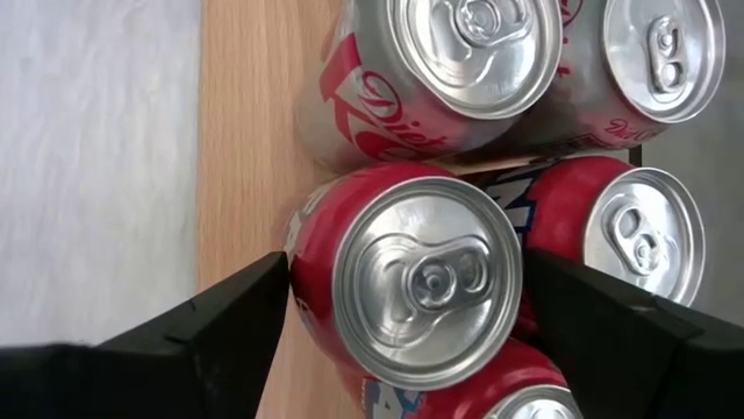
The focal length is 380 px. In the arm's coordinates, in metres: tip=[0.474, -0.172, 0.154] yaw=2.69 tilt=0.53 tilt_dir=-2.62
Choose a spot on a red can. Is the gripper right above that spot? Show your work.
Red can: pixel (424, 290)
Where the gripper would land: (408, 274)
Gap right in the picture ≈ -0.003 m
Gap up in the picture ≈ -0.003 m
Picture right, in the arm's axes = (cos(yaw), sin(yaw)) = (cos(2.69), sin(2.69)) = (-0.900, 0.436)
Picture up, in the arm's axes = (-sin(yaw), cos(yaw)) = (-0.436, -0.900)
Move = gap right × picture right + gap up × picture up = -0.003 × (-0.900, 0.436) + (-0.003) × (-0.436, -0.900) = (0.004, 0.001) m
Target = tip + move = (0.474, -0.172) + (0.004, 0.001) = (0.478, -0.171) m
Distance to move = √(0.004² + 0.001²) = 0.004 m
Lined up (within 0.02 m)? 0.004 < 0.02, so yes
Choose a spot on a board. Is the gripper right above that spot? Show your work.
Board: pixel (243, 139)
Where the gripper would land: (408, 274)
Gap right in the picture ≈ -0.047 m
Gap up in the picture ≈ 0.063 m
Picture right, in the arm's axes = (cos(yaw), sin(yaw)) = (cos(2.69), sin(2.69)) = (-0.900, 0.436)
Picture up, in the arm's axes = (-sin(yaw), cos(yaw)) = (-0.436, -0.900)
Move = gap right × picture right + gap up × picture up = -0.047 × (-0.900, 0.436) + 0.063 × (-0.436, -0.900) = (0.015, -0.077) m
Target = tip + move = (0.474, -0.172) + (0.015, -0.077) = (0.489, -0.249) m
Distance to move = √(0.015² + (-0.077)²) = 0.078 m
Lined up (within 0.02 m)? 0.078 ≥ 0.02, so no
